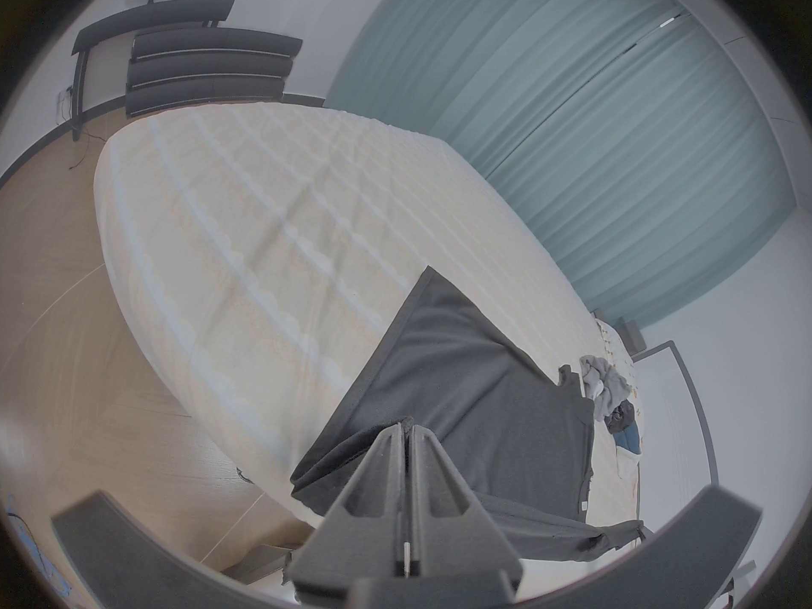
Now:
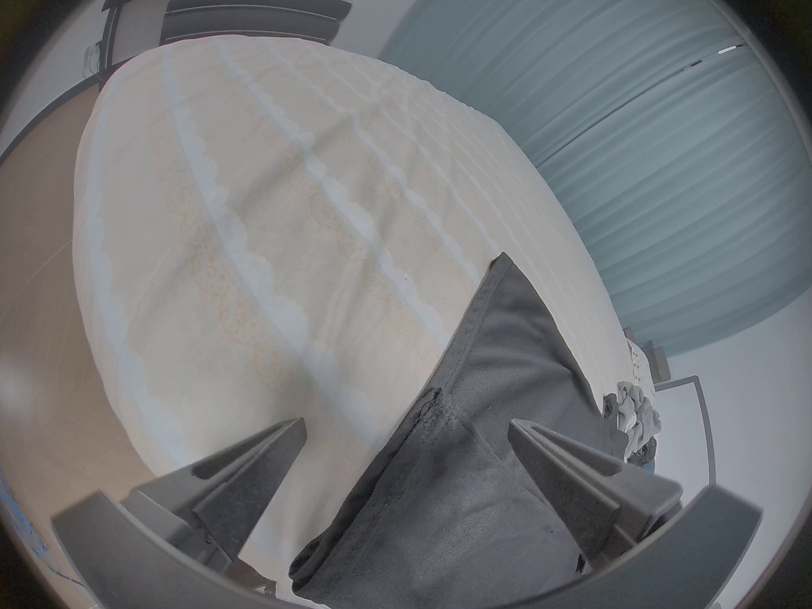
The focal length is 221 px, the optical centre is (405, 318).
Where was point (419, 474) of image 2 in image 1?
[371, 405]
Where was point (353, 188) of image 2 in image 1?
[316, 241]
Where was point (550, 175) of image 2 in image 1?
[500, 181]
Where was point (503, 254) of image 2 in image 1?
[428, 267]
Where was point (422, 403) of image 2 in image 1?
[370, 367]
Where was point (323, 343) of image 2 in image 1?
[308, 334]
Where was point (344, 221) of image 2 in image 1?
[313, 264]
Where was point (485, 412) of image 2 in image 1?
[417, 371]
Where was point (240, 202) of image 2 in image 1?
[250, 261]
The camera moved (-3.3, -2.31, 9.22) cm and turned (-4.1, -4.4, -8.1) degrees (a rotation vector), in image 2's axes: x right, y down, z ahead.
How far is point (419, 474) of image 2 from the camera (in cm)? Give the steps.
Same point in image 1: (371, 405)
Lens distortion: too large to triangulate
Depth ≈ 10.3 cm
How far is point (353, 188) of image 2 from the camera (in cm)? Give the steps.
Same point in image 1: (316, 241)
Lens distortion: too large to triangulate
Depth ≈ 14.9 cm
